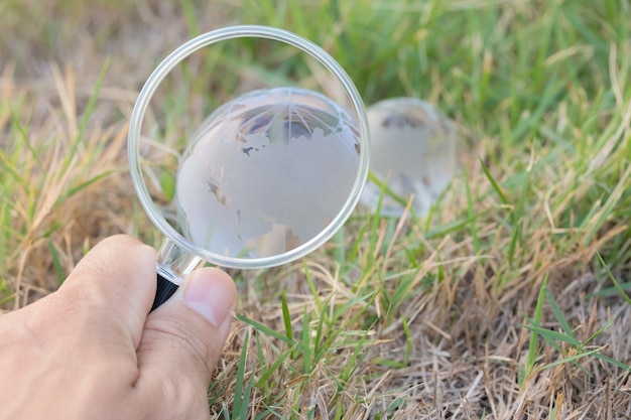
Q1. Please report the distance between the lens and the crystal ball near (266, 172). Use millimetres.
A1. Approximately 284 mm

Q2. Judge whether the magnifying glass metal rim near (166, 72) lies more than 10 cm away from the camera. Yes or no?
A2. Yes

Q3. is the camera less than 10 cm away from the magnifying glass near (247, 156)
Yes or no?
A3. No

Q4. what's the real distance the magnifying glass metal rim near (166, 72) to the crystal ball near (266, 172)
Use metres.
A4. Approximately 0.036 m

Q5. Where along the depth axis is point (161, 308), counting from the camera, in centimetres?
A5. Approximately 27.3 cm

